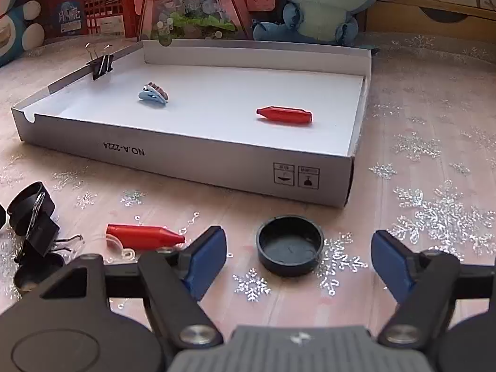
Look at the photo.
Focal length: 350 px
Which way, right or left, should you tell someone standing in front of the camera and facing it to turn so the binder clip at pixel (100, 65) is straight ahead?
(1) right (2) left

1

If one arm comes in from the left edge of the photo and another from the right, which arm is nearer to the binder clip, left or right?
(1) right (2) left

2

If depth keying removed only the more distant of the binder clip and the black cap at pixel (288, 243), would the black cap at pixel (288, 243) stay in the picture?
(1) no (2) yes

2

